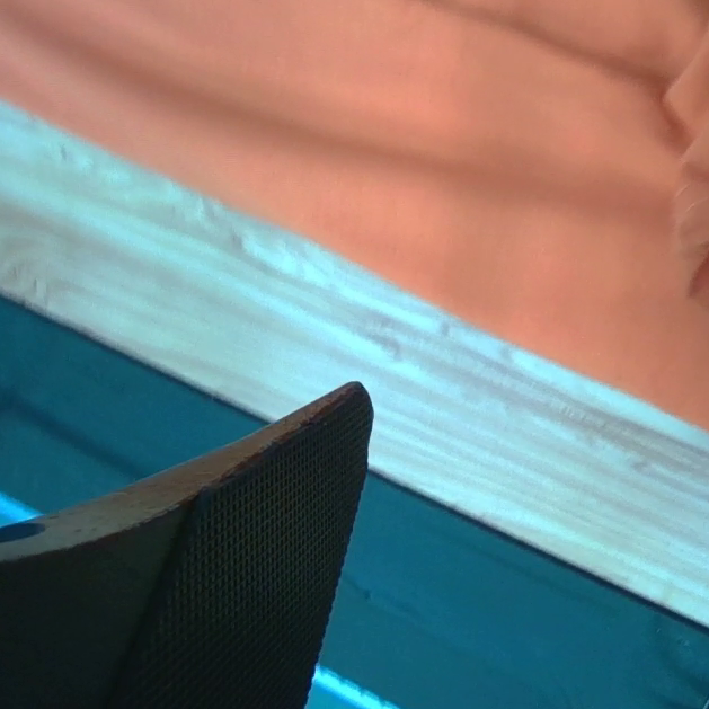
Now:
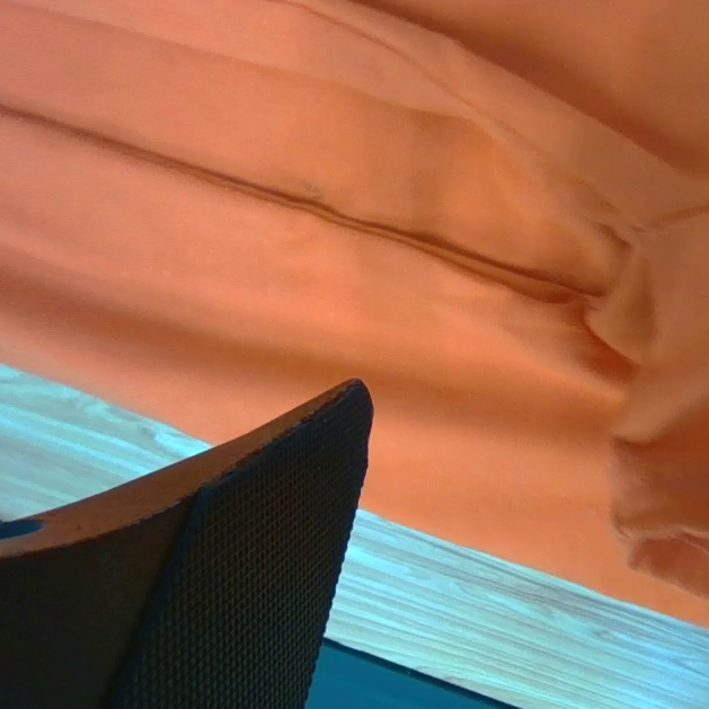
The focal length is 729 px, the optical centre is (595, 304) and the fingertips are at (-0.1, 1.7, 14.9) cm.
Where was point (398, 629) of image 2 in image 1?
[442, 458]
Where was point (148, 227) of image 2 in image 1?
[273, 19]
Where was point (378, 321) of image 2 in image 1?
[469, 110]
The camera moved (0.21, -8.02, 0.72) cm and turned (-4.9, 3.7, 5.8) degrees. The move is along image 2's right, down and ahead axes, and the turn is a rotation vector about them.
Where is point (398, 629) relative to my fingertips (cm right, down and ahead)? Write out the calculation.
Match in image 1: (442, 458)
Lens distortion: small
Corrected for the turn = (442, 458) rotated by (4.9, -3.7, -5.8) degrees = (408, 413)
Parallax in y = 413 - 629 = -216 px
Pixels from centre = 413 - 304 = 109 px
Depth = (focal length * move down - pixels from centre * move ahead) / parallax = (729 * (-8.02) - 109 * 0.72) / (-216) = (-5846.58 - 78.48) / (-216) = -5925.06 / (-216) = 27.4 cm
Right of the camera: about -7.5 cm
Down from the camera: about 12.4 cm
From the fingertips = (right, down, depth) - fingertips = (-7.5, 12.4, 27.4) - (-0.1, 1.7, 14.9) = (-7.4, 10.7, 12.5) cm
Between the fingers? no
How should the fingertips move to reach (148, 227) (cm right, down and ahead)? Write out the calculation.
Match in image 1: (273, 19)
Lens distortion: small
Corrected for the turn = (273, 19) rotated by (4.9, -3.7, -5.8) degrees = (169, -27)
Parallax in y = -27 - 227 = -254 px
Pixels from centre = -27 - 304 = -331 px
Depth = (focal length * move down - pixels from centre * move ahead) / parallax = (729 * (-8.02) - (-331) * 0.72) / (-254) = (-5846.58 - (-238.32)) / (-254) = -5608.26 / (-254) = 22.1 cm
Right of the camera: about -13.7 cm
Down from the camera: about -2.4 cm
From the fingertips = (right, down, depth) - fingertips = (-13.7, -2.4, 22.1) - (-0.1, 1.7, 14.9) = (-13.6, -4.1, 7.2) cm
Between the fingers? no
